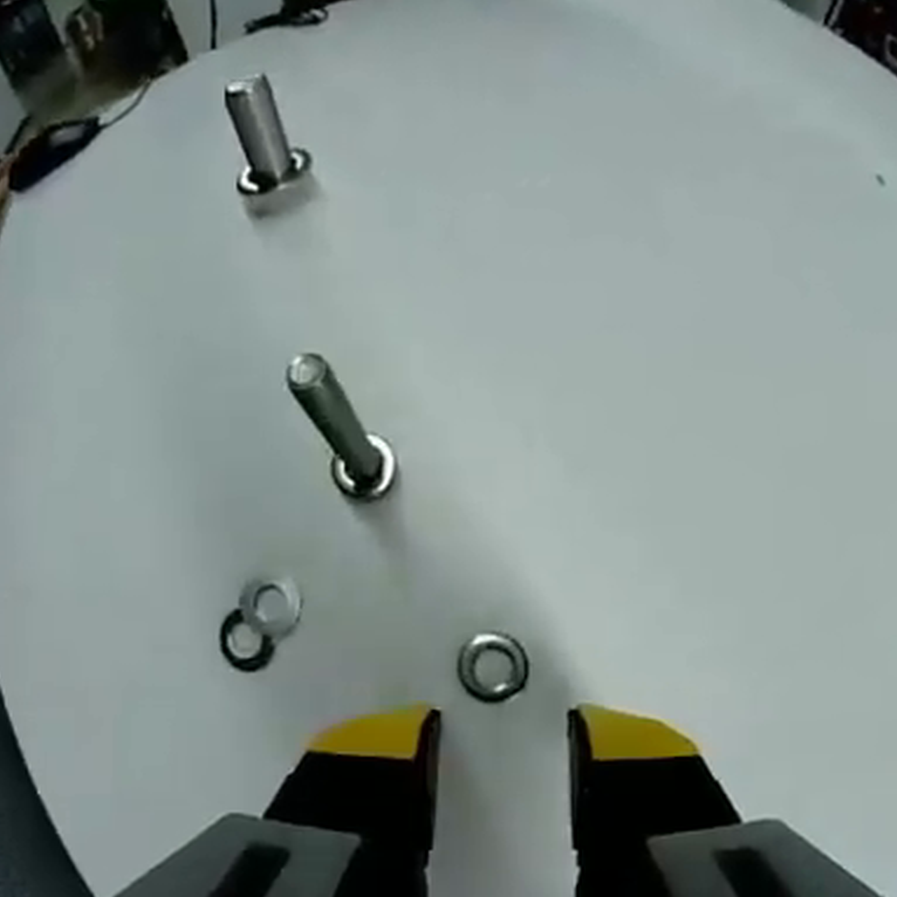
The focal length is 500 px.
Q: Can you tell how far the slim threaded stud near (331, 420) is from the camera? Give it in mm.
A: Its depth is about 106 mm.
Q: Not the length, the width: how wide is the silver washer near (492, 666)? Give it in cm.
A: 1.9 cm
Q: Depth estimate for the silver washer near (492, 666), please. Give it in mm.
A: Close to 129 mm.
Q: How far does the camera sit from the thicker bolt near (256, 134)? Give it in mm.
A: About 149 mm.
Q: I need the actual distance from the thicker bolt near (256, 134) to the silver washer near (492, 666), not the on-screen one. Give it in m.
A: Around 0.218 m.
